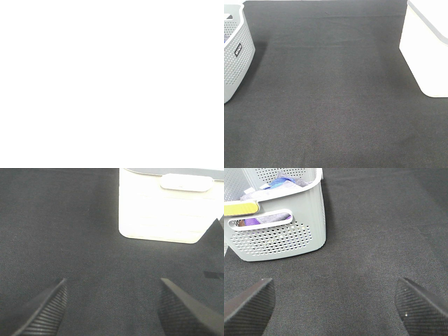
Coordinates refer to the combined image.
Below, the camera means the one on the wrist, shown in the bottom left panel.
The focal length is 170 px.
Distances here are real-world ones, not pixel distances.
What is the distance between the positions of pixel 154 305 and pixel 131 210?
208mm

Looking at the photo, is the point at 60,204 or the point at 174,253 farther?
the point at 60,204

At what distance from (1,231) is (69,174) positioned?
1.066 feet

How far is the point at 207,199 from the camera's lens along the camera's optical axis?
0.346 meters

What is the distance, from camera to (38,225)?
0.488m

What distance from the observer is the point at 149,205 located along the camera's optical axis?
36.9 centimetres

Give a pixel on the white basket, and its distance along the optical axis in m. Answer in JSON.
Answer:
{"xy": [164, 210], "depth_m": 0.376}

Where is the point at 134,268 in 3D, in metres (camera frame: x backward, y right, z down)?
(-0.416, 0.054, 0.052)

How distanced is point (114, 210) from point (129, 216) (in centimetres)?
15.2

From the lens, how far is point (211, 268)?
1.400 ft

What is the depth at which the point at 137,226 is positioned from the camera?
42.7 centimetres

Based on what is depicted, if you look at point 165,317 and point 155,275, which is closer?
point 165,317

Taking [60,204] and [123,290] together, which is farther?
[60,204]

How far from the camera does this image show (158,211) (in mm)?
381

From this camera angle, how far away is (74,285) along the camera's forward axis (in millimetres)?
380

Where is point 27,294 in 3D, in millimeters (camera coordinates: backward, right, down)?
(-364, -175, 100)

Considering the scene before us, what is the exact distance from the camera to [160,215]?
39.0 centimetres

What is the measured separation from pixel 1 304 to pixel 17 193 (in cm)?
37.0
